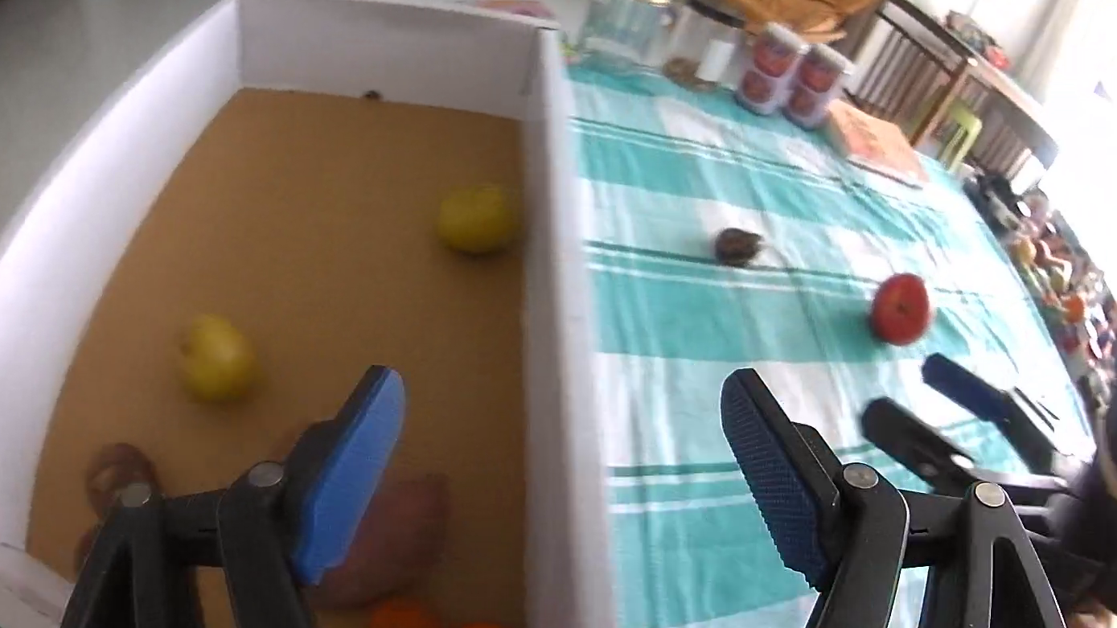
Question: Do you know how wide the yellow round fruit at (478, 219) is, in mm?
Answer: 50

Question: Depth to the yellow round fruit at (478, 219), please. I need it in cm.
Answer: 30

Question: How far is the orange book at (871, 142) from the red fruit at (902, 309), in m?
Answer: 0.39

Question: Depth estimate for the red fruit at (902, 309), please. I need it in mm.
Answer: 358

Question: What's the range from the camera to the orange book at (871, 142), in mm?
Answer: 637

